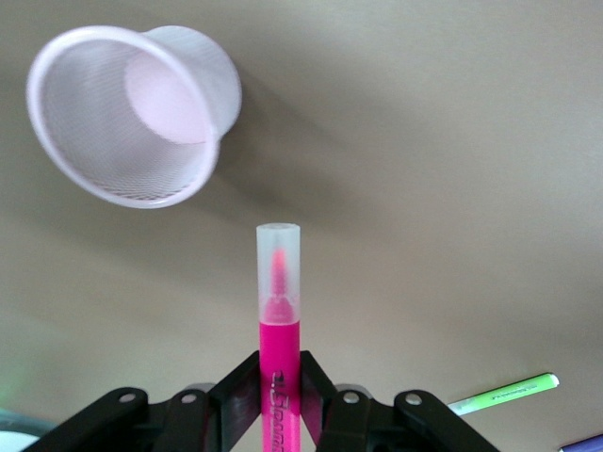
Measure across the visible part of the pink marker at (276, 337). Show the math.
Real size ~ 1.5 cm
Edge pixels: (260, 337), (298, 337)
Size in pixels = 298 - 260 = 38 px
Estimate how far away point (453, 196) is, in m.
0.306
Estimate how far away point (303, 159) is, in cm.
29.0
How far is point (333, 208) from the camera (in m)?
0.314
